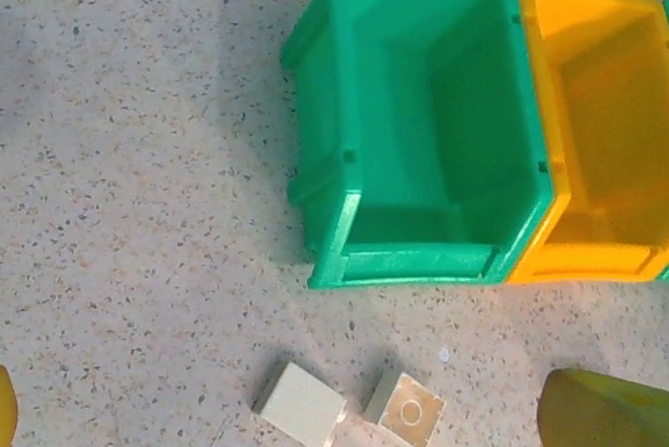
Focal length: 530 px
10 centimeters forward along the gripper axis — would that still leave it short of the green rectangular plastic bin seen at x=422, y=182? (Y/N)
Y

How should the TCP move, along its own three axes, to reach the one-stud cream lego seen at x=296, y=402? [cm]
1.1 centimeters right; 14.3 centimeters down; 12.8 centimeters forward

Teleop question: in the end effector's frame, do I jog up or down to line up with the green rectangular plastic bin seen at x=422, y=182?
down

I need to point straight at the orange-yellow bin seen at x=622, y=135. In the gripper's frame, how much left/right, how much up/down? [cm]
23.6 centimeters right; 4.9 centimeters down

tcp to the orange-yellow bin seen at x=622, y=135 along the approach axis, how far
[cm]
~27.6 centimeters

